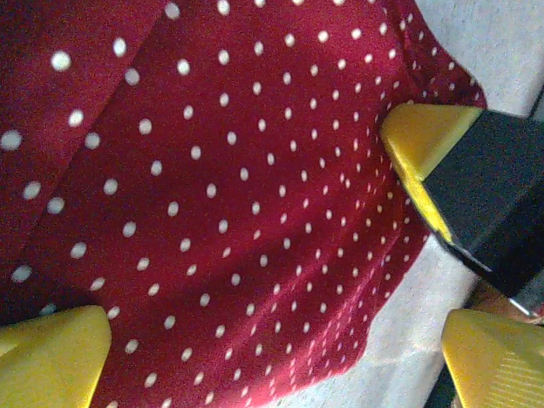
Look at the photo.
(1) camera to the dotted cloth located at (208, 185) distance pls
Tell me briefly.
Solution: Looks like 10.7 cm.
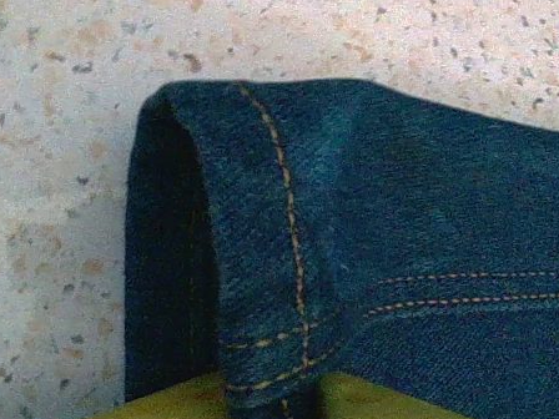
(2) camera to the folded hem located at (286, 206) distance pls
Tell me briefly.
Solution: Looks like 7.5 cm.
